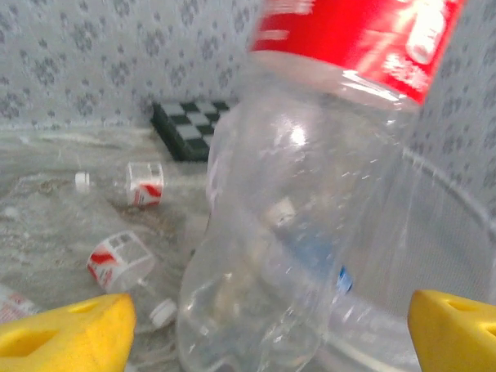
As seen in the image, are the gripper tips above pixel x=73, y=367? Yes.
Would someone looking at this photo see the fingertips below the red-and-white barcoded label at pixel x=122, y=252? Yes.
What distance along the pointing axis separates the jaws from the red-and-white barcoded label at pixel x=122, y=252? The red-and-white barcoded label at pixel x=122, y=252 is 0.25 metres ahead.
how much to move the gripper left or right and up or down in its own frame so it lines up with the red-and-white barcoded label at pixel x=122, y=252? To line the gripper up with the red-and-white barcoded label at pixel x=122, y=252 in its own frame, it should move 0.18 metres left and 0.16 metres down.
